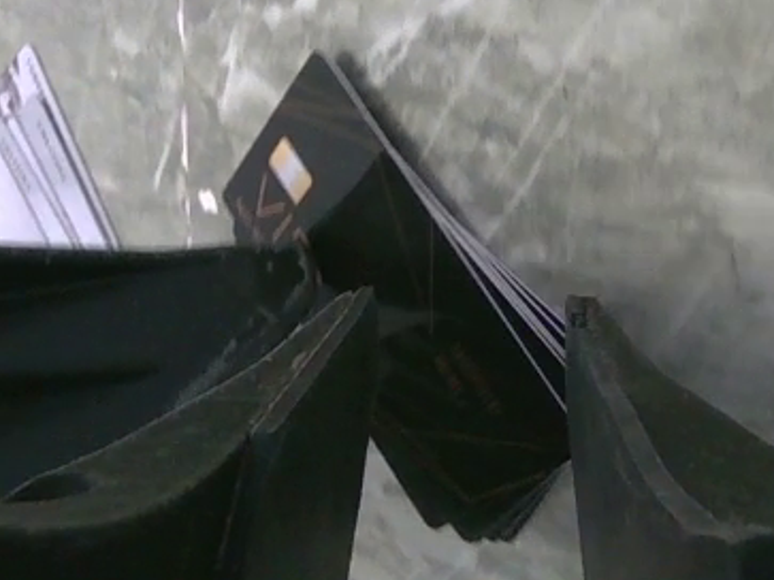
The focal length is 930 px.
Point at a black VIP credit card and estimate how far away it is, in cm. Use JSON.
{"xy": [325, 190], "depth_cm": 18.2}
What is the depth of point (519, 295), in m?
0.160
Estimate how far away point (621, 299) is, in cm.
14.7
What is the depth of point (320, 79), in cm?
17.5
